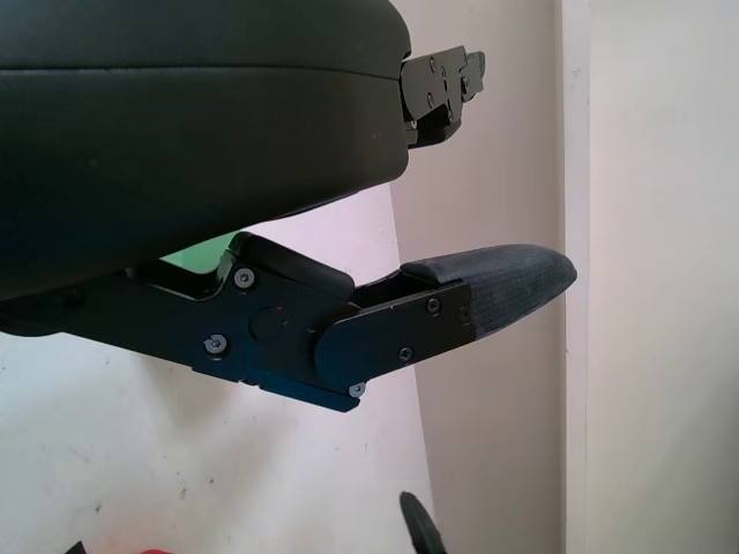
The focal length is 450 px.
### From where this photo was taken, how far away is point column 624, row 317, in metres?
Around 0.594 metres.

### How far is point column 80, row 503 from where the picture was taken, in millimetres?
About 195 millimetres from the camera.

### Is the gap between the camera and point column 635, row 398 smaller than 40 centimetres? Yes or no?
No

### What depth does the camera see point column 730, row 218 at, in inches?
Close to 20.6 inches.

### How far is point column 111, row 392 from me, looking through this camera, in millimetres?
Around 212 millimetres.

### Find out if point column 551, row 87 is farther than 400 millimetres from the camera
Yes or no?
Yes

